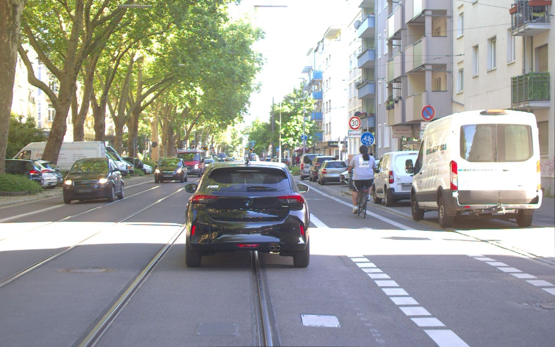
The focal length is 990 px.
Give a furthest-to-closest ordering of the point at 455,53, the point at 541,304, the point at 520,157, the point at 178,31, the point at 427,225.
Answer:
the point at 178,31, the point at 455,53, the point at 427,225, the point at 520,157, the point at 541,304

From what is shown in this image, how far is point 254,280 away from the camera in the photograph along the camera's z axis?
1229cm

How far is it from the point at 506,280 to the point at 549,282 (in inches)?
20.9

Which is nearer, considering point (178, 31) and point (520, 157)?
point (520, 157)

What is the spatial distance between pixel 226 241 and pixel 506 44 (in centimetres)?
3107

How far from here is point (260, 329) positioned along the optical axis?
29.1ft

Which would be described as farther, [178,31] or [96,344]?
[178,31]

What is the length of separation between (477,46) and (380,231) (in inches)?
1099

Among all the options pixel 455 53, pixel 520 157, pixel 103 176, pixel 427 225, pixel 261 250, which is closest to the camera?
pixel 261 250

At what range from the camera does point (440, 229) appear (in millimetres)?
21971

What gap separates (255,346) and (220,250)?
4.77m

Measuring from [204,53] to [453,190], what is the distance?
1985 inches

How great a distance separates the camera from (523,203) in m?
21.0

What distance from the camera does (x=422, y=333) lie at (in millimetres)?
8883

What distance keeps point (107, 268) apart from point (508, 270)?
5.51 meters

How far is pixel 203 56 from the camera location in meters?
71.2

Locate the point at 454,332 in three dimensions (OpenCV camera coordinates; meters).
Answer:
(1.63, 1.47, 8.98)

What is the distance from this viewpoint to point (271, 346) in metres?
8.13

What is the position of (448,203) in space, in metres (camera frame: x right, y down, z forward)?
(3.89, 0.74, 22.28)

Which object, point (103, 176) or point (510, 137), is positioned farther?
point (103, 176)

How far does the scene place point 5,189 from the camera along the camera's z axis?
40020mm

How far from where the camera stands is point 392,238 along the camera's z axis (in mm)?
18914

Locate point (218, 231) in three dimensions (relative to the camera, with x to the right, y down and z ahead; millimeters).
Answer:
(-738, 783, 12765)
